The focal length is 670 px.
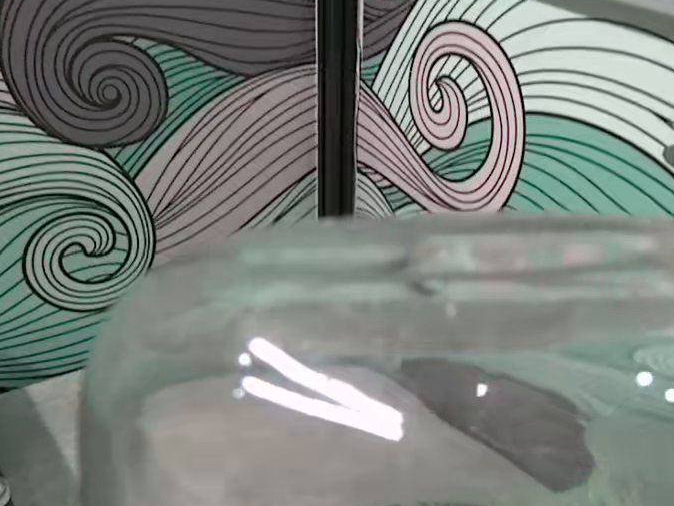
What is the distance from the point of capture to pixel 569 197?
1.691 feet

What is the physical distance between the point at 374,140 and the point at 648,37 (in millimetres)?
340

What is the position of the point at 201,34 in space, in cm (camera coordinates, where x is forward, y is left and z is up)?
(66.5, 11.5, 18.6)

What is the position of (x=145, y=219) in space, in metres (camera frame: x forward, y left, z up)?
(0.705, 0.176, 0.028)

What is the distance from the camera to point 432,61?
62.4 cm

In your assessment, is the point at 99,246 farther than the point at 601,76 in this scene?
Yes

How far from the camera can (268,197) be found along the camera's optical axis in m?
0.764

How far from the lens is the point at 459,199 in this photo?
24.62 inches

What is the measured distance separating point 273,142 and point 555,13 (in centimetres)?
34.1

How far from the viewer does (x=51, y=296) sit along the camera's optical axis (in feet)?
2.259

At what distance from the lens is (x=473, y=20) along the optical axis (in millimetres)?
568

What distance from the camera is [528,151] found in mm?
542

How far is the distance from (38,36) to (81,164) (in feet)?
0.341

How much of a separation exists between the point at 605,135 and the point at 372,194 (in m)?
0.318

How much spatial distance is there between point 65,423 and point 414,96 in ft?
1.338

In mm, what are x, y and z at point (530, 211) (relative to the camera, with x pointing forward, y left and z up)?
(553, -167, 33)

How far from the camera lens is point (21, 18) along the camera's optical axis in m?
0.593

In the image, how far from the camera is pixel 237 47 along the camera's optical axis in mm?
684

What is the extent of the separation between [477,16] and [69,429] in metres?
0.466
